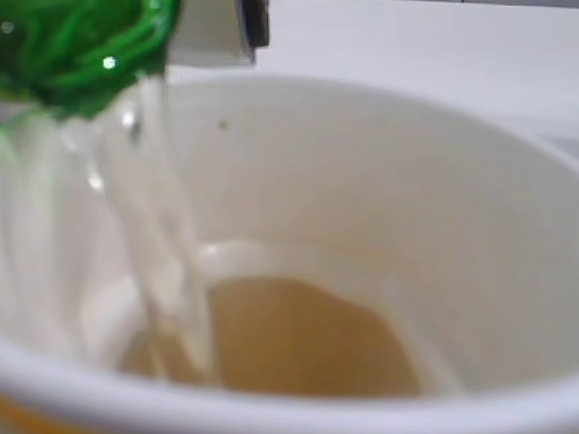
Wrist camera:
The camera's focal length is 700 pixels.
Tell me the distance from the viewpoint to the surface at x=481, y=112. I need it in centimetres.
37.8 centimetres
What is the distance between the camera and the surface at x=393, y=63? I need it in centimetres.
46.4 centimetres
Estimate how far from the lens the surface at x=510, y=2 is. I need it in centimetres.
59.5 centimetres
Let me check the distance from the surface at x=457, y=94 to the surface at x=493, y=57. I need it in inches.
2.8 inches
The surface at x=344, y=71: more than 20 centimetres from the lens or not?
Yes
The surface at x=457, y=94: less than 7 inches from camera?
No
